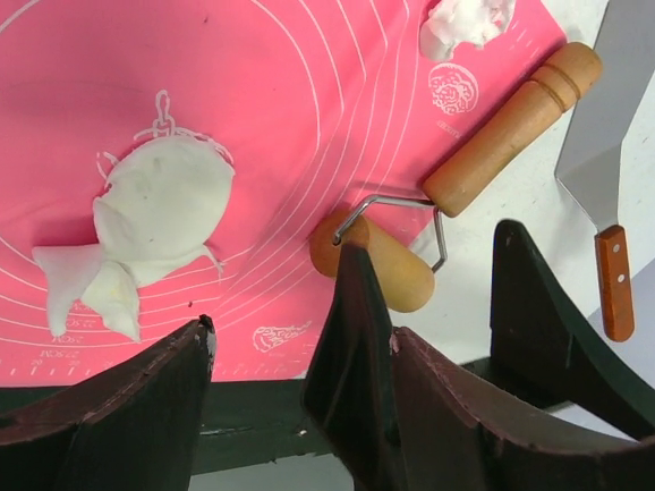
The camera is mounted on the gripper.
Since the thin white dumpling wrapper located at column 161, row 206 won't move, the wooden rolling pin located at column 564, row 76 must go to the left in the image to meet it.
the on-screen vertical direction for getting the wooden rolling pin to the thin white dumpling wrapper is down
